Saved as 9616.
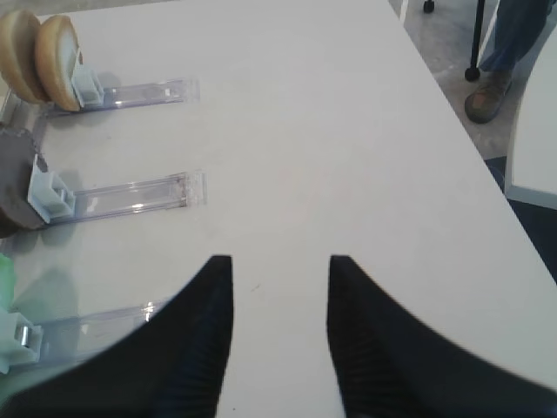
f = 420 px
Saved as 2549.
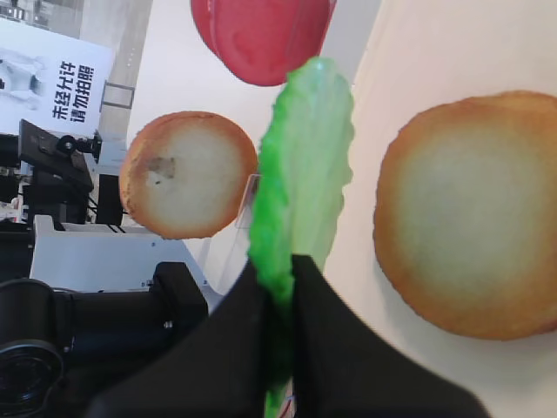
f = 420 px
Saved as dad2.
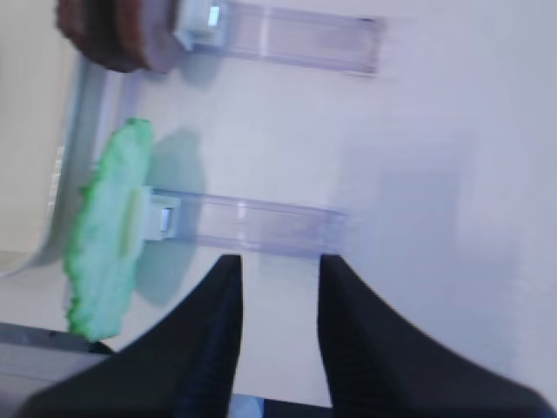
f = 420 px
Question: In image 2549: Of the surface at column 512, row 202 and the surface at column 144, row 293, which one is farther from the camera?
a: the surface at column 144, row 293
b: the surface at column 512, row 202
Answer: a

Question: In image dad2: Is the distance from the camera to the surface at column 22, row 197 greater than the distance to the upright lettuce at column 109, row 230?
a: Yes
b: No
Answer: a

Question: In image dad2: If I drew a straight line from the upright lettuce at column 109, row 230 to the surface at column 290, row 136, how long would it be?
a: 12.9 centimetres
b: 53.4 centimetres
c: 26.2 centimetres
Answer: a

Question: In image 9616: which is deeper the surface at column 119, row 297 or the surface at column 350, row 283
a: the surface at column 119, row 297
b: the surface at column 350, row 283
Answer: a

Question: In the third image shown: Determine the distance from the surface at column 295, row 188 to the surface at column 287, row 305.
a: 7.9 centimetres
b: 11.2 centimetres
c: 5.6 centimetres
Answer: a

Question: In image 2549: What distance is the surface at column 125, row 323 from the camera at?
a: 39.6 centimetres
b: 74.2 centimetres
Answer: a

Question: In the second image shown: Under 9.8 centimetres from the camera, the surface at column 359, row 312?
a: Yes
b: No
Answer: b

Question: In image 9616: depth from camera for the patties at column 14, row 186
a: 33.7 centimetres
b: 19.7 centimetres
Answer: a

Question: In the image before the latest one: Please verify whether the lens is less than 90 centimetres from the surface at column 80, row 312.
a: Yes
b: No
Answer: a

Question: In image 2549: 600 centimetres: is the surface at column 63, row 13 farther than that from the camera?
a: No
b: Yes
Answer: a

